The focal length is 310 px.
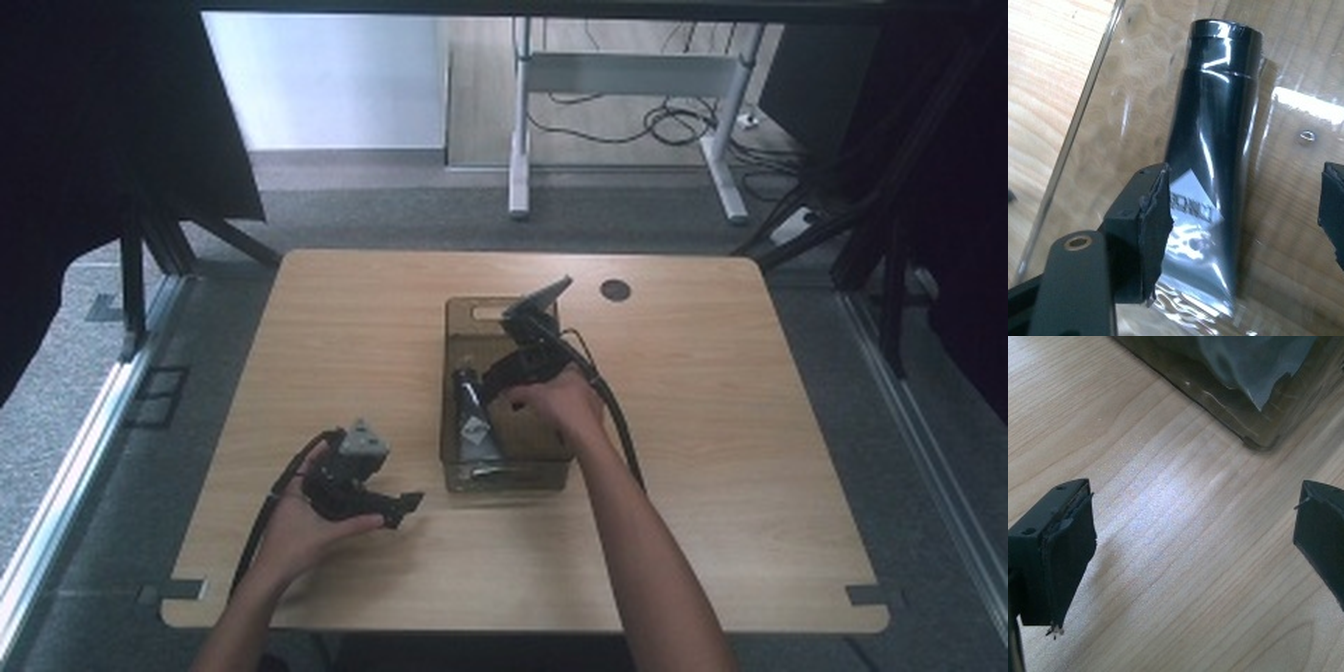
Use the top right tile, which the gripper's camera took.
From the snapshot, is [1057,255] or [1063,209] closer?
[1057,255]

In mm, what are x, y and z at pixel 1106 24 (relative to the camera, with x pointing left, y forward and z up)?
(47, 218, 99)

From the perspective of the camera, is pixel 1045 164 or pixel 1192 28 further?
pixel 1045 164

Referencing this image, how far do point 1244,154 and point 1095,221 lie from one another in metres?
0.084

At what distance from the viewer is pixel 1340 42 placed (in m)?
0.146

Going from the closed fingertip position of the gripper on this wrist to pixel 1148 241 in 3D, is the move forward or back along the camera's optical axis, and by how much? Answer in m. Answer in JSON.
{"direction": "back", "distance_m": 0.033}

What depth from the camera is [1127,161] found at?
0.674 ft

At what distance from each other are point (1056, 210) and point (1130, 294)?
73mm

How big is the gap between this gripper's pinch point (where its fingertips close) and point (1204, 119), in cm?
4.8

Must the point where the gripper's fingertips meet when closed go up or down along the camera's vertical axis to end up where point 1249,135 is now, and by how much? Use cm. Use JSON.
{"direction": "up", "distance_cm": 2.4}

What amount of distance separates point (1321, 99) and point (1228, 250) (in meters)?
0.091

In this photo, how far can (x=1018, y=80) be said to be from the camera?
0.256 m

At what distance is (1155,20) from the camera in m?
0.199

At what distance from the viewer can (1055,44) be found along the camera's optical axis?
0.239 m

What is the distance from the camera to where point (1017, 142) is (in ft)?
0.837

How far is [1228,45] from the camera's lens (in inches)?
5.49

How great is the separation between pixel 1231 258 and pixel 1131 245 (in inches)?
3.70

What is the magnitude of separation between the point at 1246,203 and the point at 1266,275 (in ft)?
0.132

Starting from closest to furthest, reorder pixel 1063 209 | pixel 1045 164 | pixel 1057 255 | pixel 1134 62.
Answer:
1. pixel 1057 255
2. pixel 1063 209
3. pixel 1134 62
4. pixel 1045 164

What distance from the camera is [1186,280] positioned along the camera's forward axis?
0.543ft

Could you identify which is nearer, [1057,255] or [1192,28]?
[1057,255]

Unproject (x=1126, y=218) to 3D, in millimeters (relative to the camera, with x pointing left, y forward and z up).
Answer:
(11, 72, -12)

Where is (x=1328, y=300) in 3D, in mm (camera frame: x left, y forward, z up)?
(-77, 145, -68)

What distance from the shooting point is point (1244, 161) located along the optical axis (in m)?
0.152

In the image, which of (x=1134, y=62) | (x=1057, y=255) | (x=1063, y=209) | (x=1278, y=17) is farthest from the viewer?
(x=1134, y=62)

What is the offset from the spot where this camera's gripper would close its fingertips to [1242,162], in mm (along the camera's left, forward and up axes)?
(-9, 41, 9)

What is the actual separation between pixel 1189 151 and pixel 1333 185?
7.3 centimetres
